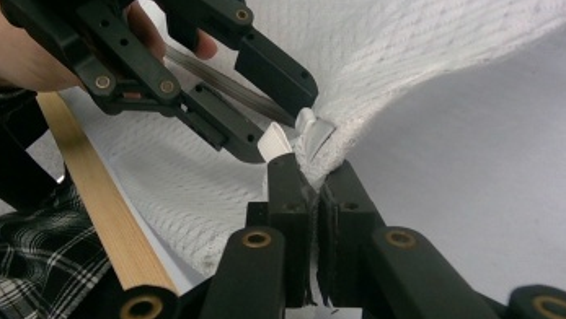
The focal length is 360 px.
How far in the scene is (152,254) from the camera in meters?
0.200

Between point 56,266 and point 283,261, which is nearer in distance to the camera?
point 283,261

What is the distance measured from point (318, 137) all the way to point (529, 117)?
0.121 meters

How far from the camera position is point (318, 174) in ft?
0.319

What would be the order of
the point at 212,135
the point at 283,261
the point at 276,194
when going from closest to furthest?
1. the point at 283,261
2. the point at 276,194
3. the point at 212,135

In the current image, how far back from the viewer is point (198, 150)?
0.219 meters

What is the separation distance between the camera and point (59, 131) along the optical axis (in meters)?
0.291

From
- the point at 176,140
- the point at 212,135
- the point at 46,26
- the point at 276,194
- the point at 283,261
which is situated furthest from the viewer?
the point at 176,140

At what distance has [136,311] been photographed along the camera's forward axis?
0.055m

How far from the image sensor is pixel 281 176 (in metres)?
0.095

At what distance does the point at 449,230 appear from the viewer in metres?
0.152

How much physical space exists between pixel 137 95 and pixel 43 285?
206 millimetres

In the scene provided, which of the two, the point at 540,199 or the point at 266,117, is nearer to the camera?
the point at 540,199

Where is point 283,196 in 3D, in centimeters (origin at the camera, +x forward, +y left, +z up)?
(8.5, 0.0, -0.9)

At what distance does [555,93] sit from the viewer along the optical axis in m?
0.167

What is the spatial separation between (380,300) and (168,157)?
18.6 centimetres

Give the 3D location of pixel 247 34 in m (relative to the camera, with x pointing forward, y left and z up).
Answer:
(0.165, 0.017, 0.058)

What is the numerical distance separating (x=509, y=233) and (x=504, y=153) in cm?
3.7

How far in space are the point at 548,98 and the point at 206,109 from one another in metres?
0.159

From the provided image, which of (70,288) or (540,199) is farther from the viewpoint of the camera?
(70,288)

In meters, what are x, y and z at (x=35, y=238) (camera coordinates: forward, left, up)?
(0.283, 0.204, -0.065)

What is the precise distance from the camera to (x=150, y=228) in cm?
20.5

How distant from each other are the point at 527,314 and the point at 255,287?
4.1 centimetres
